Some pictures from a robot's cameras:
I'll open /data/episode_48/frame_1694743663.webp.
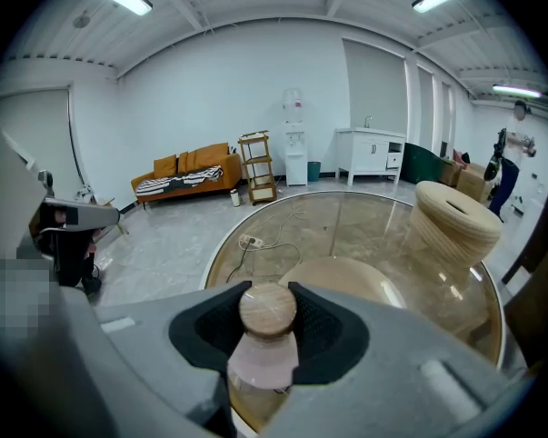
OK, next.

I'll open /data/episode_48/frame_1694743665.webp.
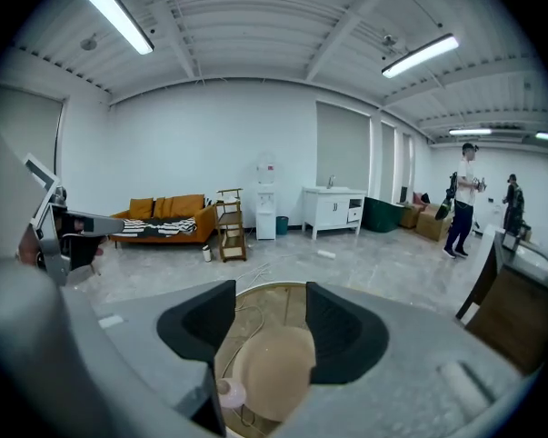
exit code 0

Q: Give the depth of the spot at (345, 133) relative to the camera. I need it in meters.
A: It's 2.31 metres away.
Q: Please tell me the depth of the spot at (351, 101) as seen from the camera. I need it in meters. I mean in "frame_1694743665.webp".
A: About 2.08 metres from the camera.
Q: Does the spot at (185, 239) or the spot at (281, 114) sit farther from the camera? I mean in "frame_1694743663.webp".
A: The spot at (281, 114) is further away.
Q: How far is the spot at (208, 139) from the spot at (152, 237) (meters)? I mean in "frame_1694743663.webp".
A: About 1.61 metres apart.
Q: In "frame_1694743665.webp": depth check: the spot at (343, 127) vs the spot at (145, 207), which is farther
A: The spot at (343, 127), it's more distant.
